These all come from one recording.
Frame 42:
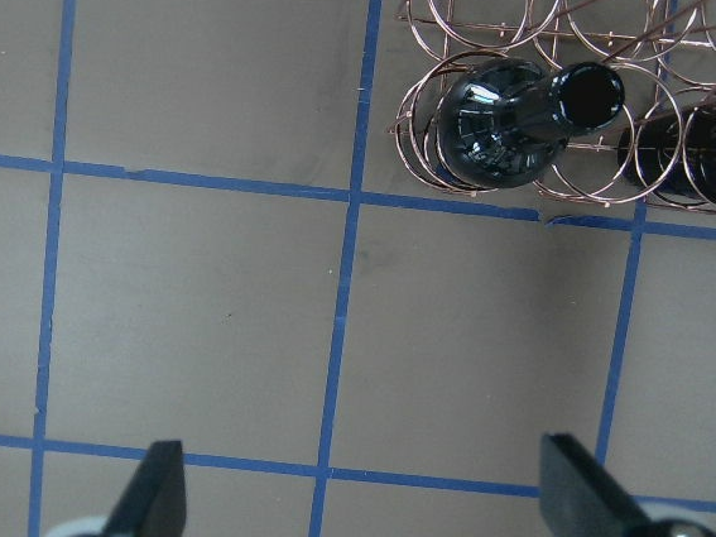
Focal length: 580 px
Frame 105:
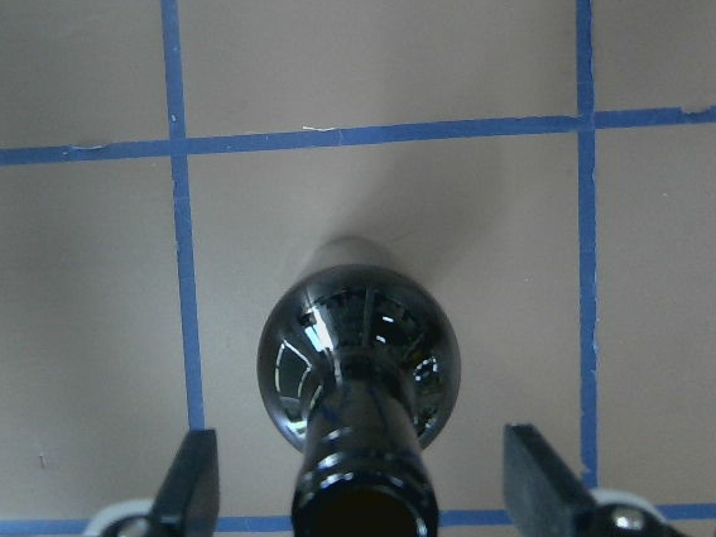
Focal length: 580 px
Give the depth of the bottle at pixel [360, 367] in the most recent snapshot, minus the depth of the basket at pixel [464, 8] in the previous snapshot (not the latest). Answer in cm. -29.3cm
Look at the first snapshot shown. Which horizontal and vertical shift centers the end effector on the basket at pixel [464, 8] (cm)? 10.7cm right, then 21.0cm up
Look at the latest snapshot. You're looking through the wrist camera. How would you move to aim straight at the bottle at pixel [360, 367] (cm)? 0.2cm right, then 1.7cm up
